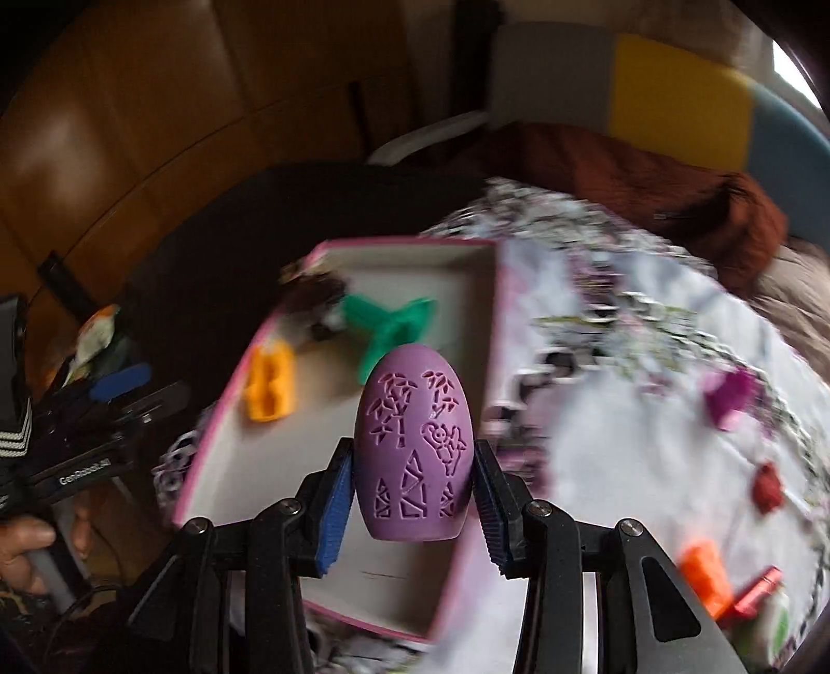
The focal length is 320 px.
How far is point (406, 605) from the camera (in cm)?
14.1
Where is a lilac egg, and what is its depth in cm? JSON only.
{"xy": [413, 426], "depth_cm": 10.0}
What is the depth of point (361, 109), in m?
0.907
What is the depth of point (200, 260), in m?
0.430
